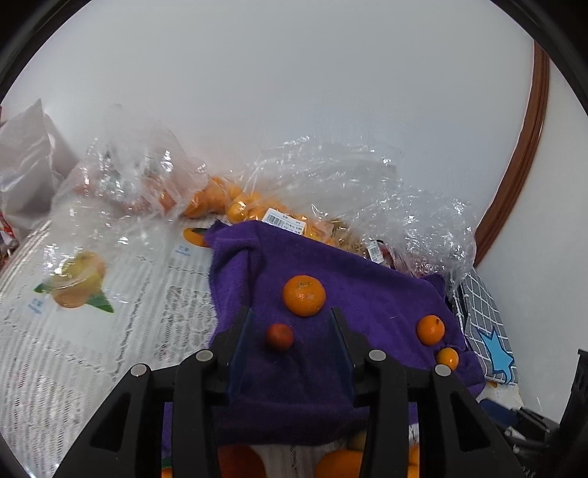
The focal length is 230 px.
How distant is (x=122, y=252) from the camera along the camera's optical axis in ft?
0.60

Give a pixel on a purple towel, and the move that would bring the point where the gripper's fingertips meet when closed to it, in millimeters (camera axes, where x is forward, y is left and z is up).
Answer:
(367,294), offset (168, -107, -19)

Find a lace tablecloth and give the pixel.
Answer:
[92,313]

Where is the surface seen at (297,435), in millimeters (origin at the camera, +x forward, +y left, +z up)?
(110, -4, -114)

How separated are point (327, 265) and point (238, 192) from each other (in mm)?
160

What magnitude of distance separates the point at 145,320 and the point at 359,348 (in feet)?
0.52

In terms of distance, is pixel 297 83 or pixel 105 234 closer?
pixel 105 234

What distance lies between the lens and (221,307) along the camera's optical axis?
0.548ft

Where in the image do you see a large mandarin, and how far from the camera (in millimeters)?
[304,295], 205 millimeters

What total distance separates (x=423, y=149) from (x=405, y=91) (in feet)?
0.44

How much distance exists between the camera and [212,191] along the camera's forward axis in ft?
1.00

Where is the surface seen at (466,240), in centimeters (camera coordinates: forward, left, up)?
(32.5, -32.6, 2.8)

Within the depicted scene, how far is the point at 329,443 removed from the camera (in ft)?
0.41

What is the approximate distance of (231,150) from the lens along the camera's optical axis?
33.5 centimetres

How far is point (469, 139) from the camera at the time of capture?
1.227 feet

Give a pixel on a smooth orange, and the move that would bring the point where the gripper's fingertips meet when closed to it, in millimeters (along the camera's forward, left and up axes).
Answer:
(447,359), offset (82, -198, -96)

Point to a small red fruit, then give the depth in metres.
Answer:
(279, 336), 0.168 metres

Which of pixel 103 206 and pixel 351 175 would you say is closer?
pixel 103 206

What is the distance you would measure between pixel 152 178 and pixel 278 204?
18.2cm

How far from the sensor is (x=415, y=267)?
37.7cm

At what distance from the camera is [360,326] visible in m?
0.24

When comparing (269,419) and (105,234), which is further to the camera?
(105,234)
